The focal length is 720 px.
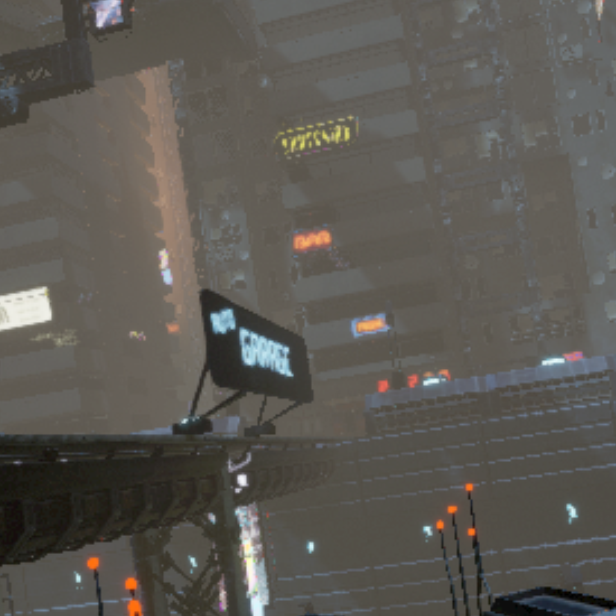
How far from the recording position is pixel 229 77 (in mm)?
52037

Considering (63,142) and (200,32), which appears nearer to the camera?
(200,32)

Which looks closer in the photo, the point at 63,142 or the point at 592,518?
the point at 592,518

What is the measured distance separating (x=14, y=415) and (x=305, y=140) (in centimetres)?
2728

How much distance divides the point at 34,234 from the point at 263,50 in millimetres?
20084

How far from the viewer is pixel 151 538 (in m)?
21.1

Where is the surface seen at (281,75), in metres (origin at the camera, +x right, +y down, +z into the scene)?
(-1.30, -14.27, 48.88)

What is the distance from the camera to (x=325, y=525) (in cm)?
3318

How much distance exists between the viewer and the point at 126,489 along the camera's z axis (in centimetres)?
1588

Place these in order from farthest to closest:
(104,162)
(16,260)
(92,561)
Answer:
(104,162) → (16,260) → (92,561)

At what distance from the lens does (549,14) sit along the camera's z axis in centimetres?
4762

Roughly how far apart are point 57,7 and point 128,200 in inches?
566

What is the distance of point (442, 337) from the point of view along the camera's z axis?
141ft

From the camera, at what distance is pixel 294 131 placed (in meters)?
47.3

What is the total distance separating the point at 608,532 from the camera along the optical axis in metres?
29.7

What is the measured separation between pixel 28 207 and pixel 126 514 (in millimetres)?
44154

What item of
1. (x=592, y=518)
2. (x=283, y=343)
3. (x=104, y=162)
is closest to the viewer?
(x=283, y=343)

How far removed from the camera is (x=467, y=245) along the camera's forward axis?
46.3 metres

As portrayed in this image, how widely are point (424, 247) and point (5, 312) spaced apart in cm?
2915

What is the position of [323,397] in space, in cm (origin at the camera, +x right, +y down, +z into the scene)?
(122, 613, 4705)

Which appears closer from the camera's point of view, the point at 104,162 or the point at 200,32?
the point at 200,32

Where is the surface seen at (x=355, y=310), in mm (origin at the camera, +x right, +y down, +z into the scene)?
(3122, 405, 44805)

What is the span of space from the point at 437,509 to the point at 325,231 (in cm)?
2019
